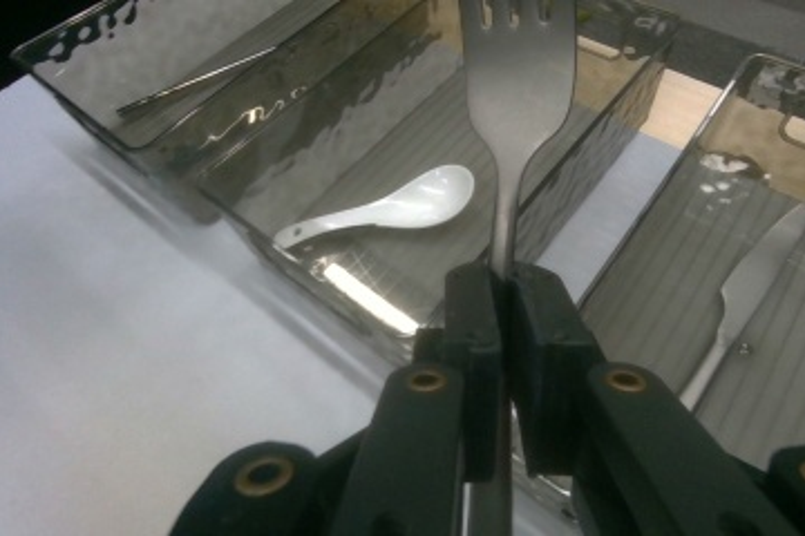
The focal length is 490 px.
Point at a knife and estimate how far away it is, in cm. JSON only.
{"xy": [750, 280], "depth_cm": 28.2}
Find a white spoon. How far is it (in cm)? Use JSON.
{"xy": [430, 197], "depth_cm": 30.9}
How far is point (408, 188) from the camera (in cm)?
31.8
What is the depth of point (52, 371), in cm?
28.9
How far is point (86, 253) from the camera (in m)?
0.331
